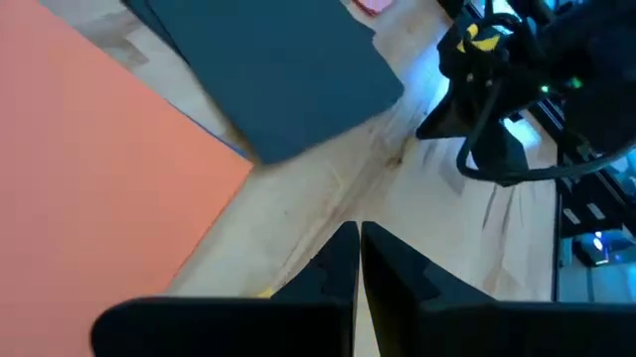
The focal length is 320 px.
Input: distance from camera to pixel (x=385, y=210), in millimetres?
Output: About 312 mm
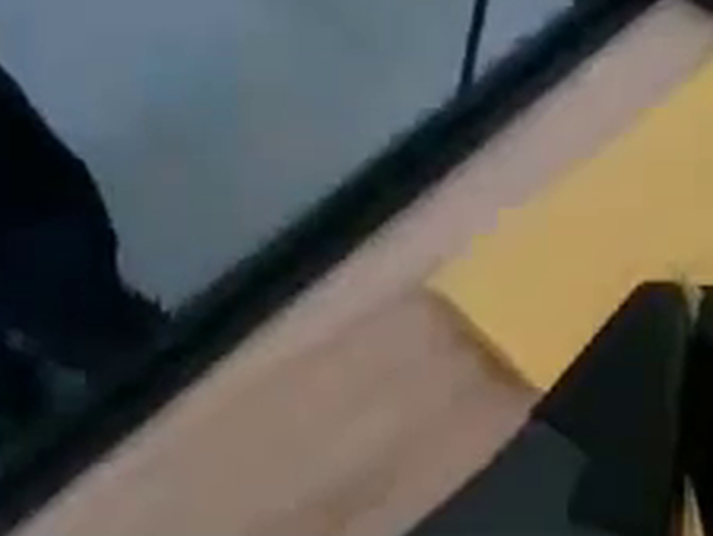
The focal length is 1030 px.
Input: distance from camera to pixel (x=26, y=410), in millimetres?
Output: About 1168 mm
